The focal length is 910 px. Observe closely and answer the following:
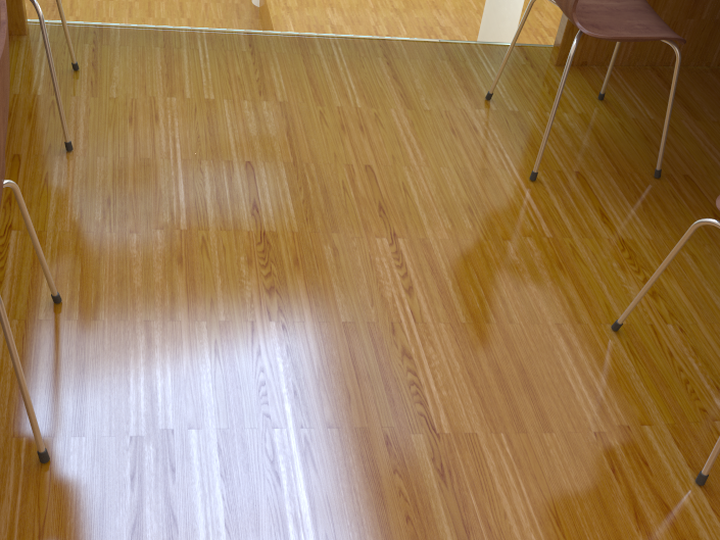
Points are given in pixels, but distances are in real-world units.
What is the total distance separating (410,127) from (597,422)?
42.6 inches

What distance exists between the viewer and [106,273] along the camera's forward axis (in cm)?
196

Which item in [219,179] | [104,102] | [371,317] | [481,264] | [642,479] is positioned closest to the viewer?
[642,479]

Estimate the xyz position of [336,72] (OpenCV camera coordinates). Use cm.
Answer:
(-7, -59, 274)

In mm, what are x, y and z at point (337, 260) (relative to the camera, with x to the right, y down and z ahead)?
(-52, -21, 2077)

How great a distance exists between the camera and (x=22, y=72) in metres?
2.54

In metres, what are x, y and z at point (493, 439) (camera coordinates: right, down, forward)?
(0.26, 0.32, 1.73)

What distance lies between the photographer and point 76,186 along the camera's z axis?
2.18 metres

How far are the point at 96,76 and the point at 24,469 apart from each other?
137 centimetres

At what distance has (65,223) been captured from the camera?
207 cm

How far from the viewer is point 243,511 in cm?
154

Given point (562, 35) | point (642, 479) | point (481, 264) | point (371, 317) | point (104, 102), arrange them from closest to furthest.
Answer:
point (642, 479), point (371, 317), point (481, 264), point (104, 102), point (562, 35)

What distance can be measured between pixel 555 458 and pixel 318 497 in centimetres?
46

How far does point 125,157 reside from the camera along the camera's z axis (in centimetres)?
229

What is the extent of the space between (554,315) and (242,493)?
83 centimetres

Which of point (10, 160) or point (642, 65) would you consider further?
point (642, 65)

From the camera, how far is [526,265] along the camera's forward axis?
2.14m

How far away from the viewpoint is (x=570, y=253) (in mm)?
2198

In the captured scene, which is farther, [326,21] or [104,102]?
[326,21]

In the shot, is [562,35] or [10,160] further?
[562,35]

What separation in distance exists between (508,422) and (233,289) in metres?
0.65

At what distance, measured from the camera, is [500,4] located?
290 centimetres

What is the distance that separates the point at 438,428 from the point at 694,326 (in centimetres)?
70
